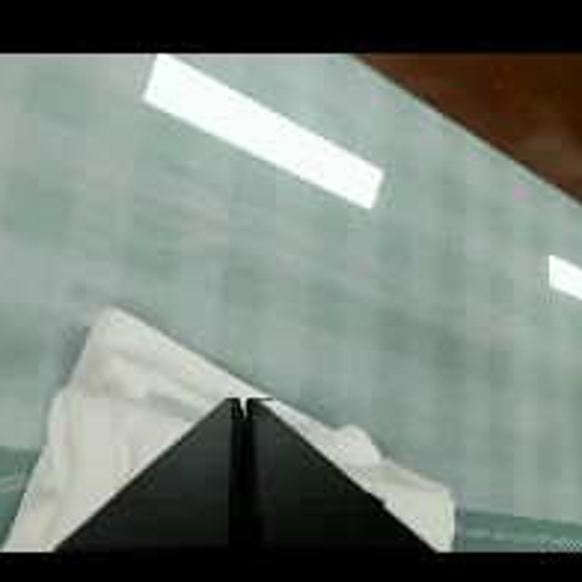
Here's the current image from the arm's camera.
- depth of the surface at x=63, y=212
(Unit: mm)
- Roughly 417 mm.
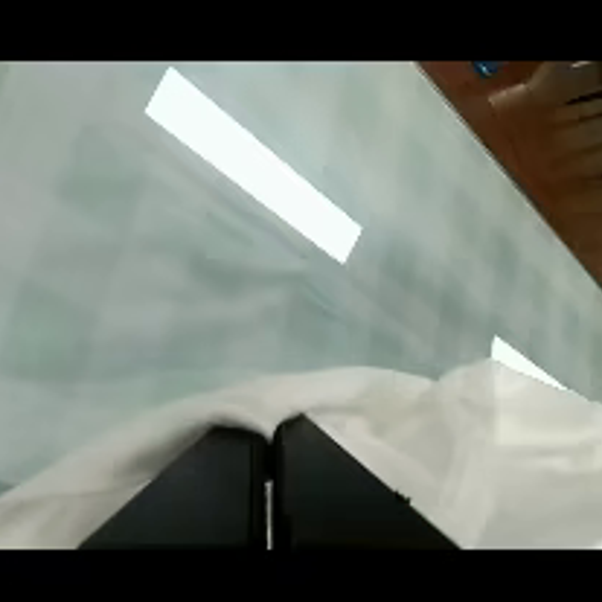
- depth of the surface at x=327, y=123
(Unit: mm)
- Roughly 456 mm.
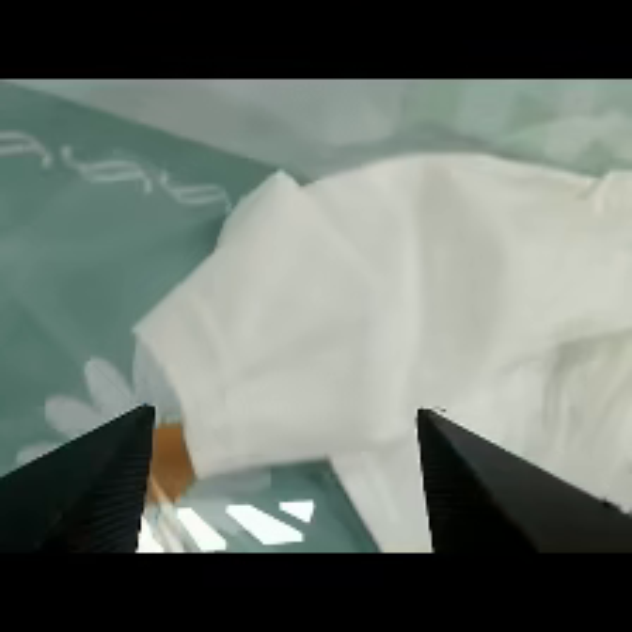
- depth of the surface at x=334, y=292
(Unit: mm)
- Roughly 299 mm.
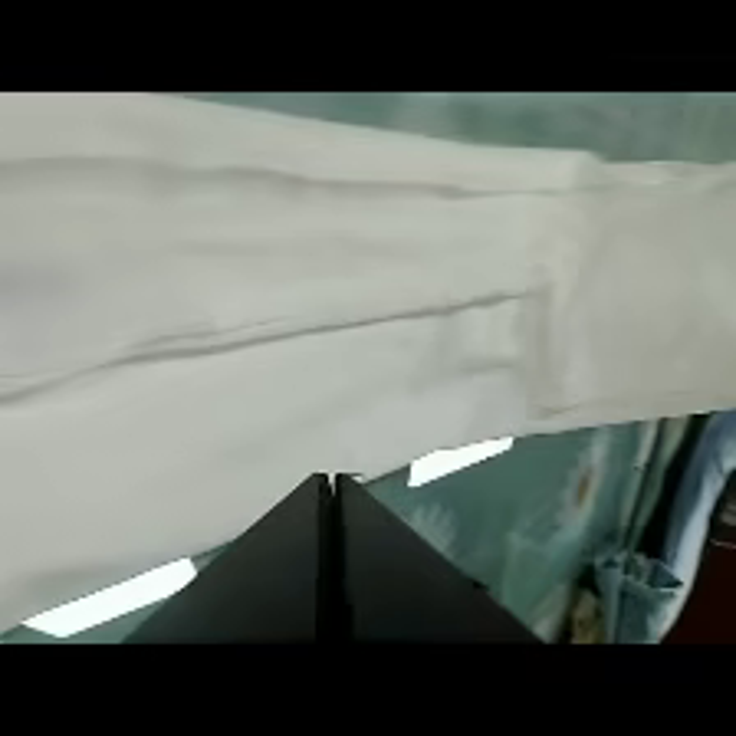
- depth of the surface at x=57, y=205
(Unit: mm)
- Roughly 211 mm.
